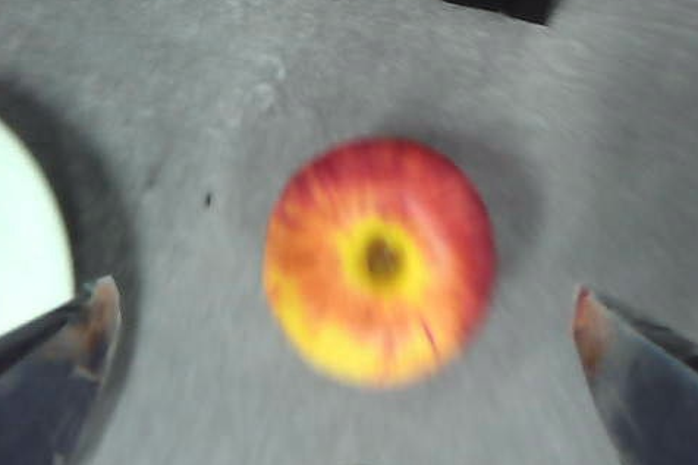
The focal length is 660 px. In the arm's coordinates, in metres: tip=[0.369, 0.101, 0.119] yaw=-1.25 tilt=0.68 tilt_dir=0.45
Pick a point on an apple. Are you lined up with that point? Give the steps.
Apple: at (380, 261)
Going straight down, the gripper lands at: (363, 321)
Error right in the image ~ 0.004 m
Error up in the image ~ 0.015 m
Image right, in the arm's axes = (cos(yaw), sin(yaw)) = (cos(-1.25), sin(-1.25)) = (0.315, -0.949)
Image up, in the arm's axes = (-sin(yaw), cos(yaw)) = (0.949, 0.315)
Move = error right * image right + error up * image up = 0.004 * (0.315, -0.949) + 0.015 * (0.949, 0.315) = (0.015, 0.001) m
Goal = tip + move = (0.369, 0.101) + (0.015, 0.001) = (0.384, 0.102) m
Length of the move = sqrt(0.015**2 + 0.001**2) = 0.015 m
Lined up (within 0.02 m)? 0.015 < 0.02, so yes
